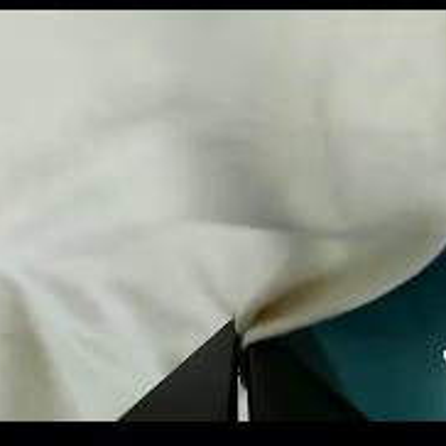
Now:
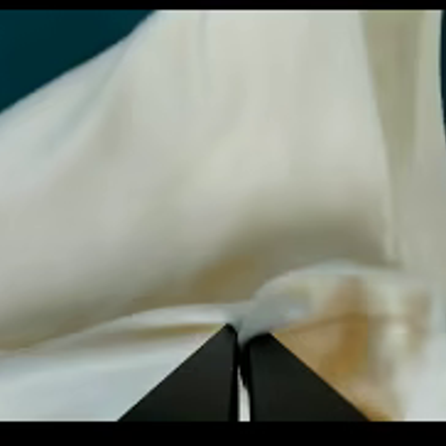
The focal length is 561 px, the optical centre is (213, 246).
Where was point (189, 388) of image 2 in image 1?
on the gripper
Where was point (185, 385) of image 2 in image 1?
on the gripper
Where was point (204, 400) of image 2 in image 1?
on the gripper
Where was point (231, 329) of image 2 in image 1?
on the gripper
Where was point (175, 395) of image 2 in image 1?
on the gripper
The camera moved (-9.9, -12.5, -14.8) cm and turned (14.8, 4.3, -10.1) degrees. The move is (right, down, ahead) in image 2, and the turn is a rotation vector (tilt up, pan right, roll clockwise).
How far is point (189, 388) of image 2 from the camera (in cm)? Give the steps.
Match in image 1: it moves with the camera, so can't triangulate
Estimated depth ≈ 14.1 cm
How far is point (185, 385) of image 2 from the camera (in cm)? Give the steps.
Match in image 1: it moves with the camera, so can't triangulate
Estimated depth ≈ 14.2 cm
